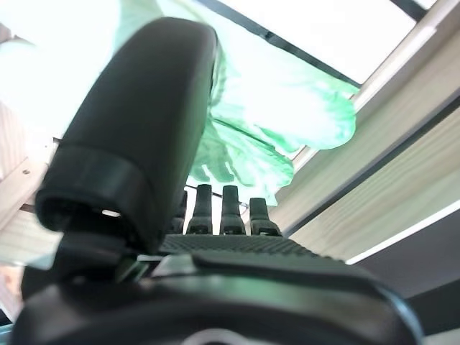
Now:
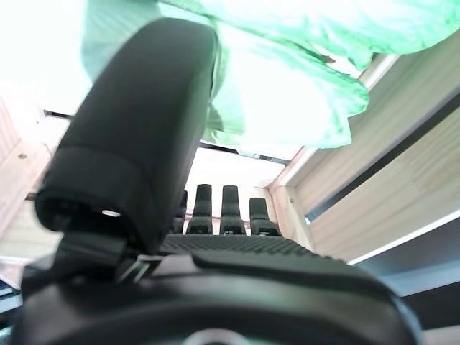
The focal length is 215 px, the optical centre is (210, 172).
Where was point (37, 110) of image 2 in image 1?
[48, 137]
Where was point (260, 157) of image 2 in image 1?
hidden
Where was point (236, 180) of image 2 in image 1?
hidden
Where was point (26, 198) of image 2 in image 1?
[21, 208]
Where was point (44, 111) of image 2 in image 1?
[54, 138]
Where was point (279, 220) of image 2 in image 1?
hidden
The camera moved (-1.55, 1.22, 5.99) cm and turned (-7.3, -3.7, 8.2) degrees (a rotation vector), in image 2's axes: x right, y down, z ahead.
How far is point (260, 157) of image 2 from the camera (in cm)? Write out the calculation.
Same point in image 1: hidden, so can't triangulate
Depth ~ 28.9 cm
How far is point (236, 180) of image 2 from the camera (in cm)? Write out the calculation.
Same point in image 1: hidden, so can't triangulate
Depth ~ 32.0 cm
